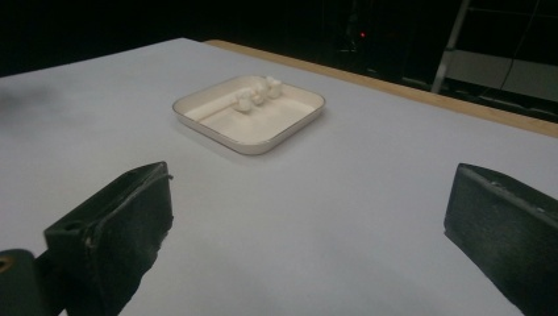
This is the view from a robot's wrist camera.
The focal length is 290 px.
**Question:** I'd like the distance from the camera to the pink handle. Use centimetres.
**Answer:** Pink handle not visible

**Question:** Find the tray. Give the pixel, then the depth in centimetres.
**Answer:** (217, 115), 36.3 cm

